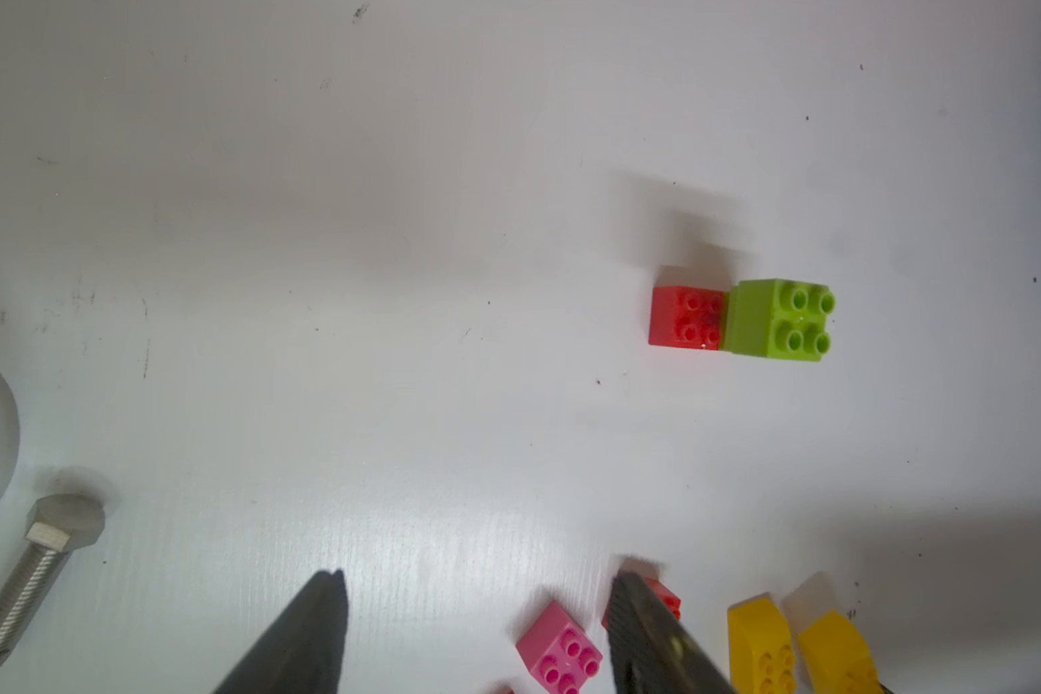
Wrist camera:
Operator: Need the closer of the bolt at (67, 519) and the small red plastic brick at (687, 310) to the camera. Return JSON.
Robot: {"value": "bolt"}
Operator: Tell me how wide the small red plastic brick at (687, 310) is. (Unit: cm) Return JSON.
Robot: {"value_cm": 4}
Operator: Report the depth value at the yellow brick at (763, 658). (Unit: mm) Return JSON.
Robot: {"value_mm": 275}
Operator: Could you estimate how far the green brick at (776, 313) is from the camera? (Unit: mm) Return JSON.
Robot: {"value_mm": 223}
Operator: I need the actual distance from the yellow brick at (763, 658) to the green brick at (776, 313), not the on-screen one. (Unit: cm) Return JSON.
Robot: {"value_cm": 20}
